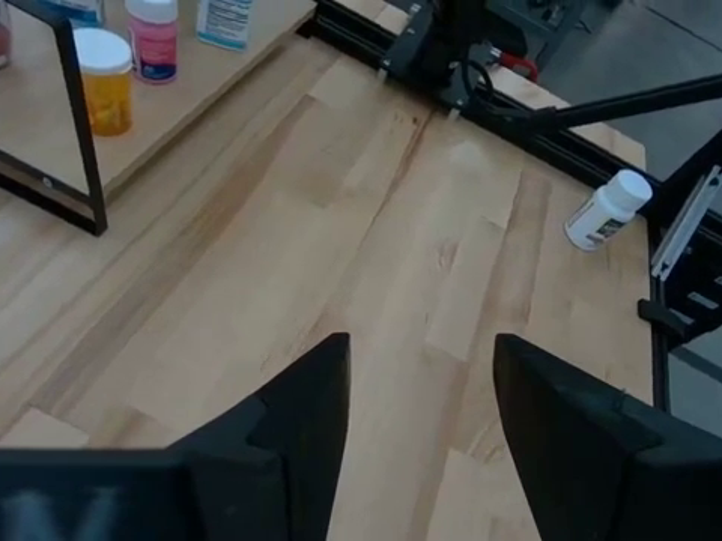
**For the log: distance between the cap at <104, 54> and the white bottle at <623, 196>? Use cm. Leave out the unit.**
49.9

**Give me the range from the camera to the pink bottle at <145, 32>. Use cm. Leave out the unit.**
39.3

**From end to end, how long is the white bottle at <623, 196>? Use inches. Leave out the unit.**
4.0

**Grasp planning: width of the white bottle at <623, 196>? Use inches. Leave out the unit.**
1.8

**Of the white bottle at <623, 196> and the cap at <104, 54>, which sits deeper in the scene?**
white bottle

